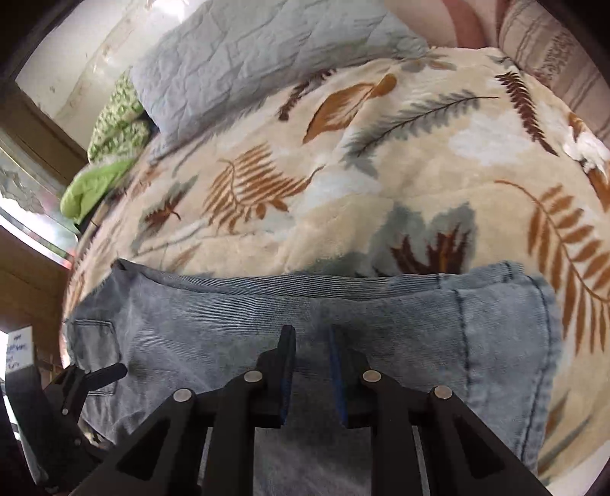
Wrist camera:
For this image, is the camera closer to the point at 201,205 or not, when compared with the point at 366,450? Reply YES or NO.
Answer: NO
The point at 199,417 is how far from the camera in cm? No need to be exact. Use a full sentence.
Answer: Relative to the camera, the point at 199,417 sits at a depth of 6 centimetres.
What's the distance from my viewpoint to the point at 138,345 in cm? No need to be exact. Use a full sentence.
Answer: The distance between the lens and the point at 138,345 is 19 centimetres.
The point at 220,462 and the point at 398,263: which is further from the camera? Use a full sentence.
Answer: Of the pair the point at 220,462 and the point at 398,263, the one farther out is the point at 398,263.
